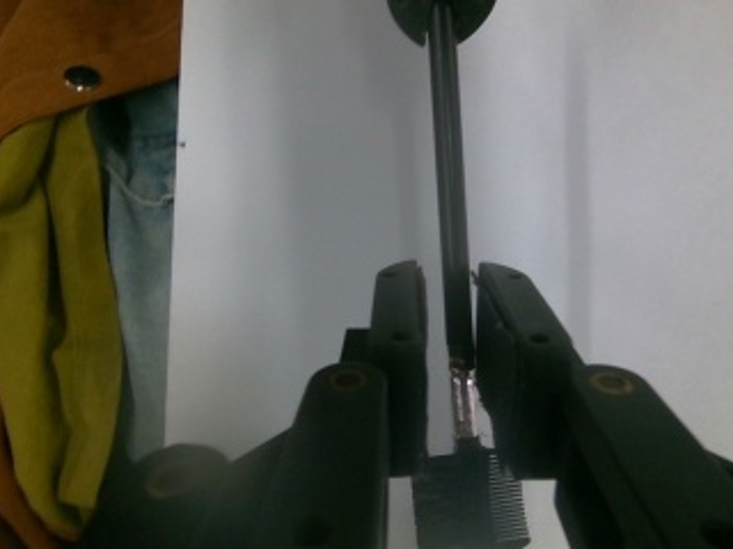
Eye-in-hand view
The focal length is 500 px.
Is the gap between the camera and point (223, 40) smaller than 300 mm? (yes/no)
Yes.
From point (342, 287), how far is point (14, 62)?
Approx. 186 mm.
Which has the larger depth value, point (14, 62) or point (594, 174)?
Point (14, 62).
How far back from the lens is point (566, 37)?
Approx. 153 mm.
How far into the scene is point (342, 287), counting from the camera?
Approx. 168 mm.
Could you check which is nearer to the camera, point (122, 348) or point (637, 245)?
Point (637, 245).
Now find how far point (566, 37) is from point (594, 174).
Approx. 45 mm.
what is distance between point (223, 40) and point (122, 348)
Approx. 149 mm.
